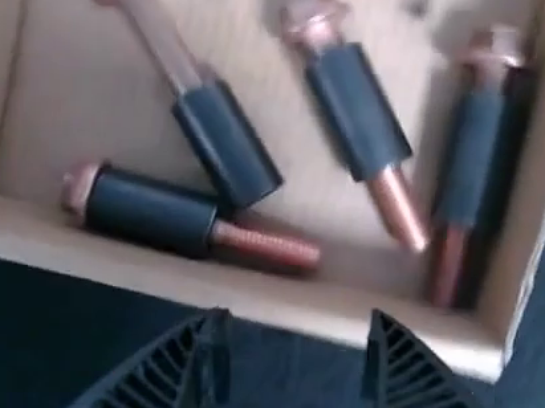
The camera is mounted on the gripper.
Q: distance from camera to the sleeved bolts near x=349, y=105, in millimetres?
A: 177
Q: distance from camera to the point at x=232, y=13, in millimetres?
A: 181
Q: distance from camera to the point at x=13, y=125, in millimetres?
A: 190
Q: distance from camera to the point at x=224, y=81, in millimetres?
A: 183
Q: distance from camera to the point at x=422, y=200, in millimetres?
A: 184
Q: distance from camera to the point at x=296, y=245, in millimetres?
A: 182
